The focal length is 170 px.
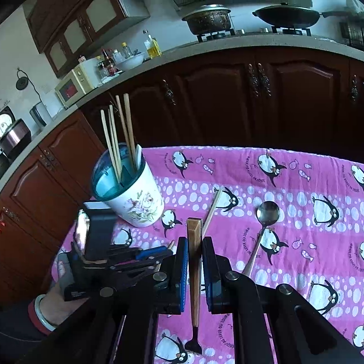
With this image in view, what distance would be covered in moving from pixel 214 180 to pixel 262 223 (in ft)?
0.435

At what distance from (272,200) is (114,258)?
279 millimetres

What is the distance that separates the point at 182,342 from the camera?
0.164 meters

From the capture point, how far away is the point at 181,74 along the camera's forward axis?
67.2 centimetres

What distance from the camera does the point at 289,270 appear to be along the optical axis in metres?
0.190

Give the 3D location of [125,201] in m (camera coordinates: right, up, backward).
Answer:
(-0.094, -0.032, -0.278)

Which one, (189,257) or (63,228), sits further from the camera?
(63,228)

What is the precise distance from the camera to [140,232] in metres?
0.341

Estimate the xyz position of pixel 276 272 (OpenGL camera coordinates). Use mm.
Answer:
(136, -128, -196)

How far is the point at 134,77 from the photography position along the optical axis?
0.755 meters

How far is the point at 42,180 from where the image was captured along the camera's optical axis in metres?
0.881

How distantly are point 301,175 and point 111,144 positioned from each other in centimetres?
37.2

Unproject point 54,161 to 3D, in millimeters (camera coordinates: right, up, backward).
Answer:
(-878, 164, -953)

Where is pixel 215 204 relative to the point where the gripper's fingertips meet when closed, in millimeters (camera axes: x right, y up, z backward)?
(54, 7, -191)

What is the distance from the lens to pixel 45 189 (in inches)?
35.61

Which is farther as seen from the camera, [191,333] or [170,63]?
[170,63]

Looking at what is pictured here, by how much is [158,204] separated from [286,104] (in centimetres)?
65.1

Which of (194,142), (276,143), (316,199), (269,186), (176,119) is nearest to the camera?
(316,199)

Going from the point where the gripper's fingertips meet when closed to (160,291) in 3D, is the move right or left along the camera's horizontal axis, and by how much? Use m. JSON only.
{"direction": "left", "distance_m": 0.019}

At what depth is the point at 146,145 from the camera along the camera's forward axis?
1126mm

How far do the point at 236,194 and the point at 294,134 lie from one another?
1.912 feet

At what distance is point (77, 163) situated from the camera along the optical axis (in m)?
1.124

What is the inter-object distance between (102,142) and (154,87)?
730mm

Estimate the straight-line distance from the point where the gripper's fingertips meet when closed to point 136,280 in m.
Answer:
0.101

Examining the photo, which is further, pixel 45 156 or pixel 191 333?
pixel 45 156

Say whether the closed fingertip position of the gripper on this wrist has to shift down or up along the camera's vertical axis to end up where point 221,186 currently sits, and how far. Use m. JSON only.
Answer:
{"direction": "up", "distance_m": 0.040}

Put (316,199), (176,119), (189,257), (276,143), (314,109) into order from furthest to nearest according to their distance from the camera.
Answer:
(176,119) > (276,143) > (314,109) > (316,199) > (189,257)
